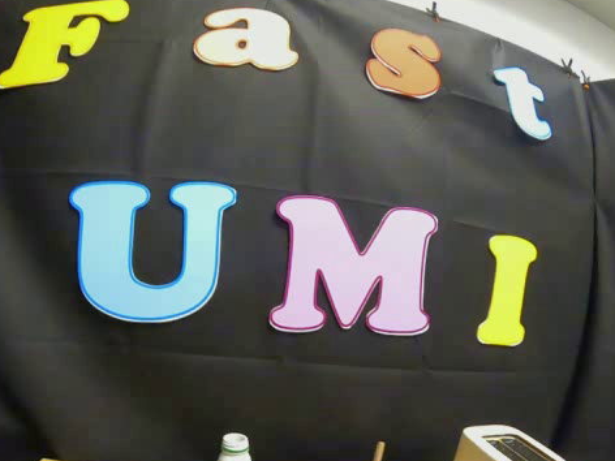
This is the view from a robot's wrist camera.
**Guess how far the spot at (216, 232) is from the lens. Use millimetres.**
about 806 millimetres

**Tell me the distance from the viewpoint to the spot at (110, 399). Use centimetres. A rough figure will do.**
about 69 centimetres

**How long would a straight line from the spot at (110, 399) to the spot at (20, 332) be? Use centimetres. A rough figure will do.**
about 24 centimetres

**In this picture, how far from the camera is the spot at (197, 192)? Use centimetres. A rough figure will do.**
about 81 centimetres

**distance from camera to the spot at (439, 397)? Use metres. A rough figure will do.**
about 0.84 metres

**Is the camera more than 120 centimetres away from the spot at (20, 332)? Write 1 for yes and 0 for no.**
0

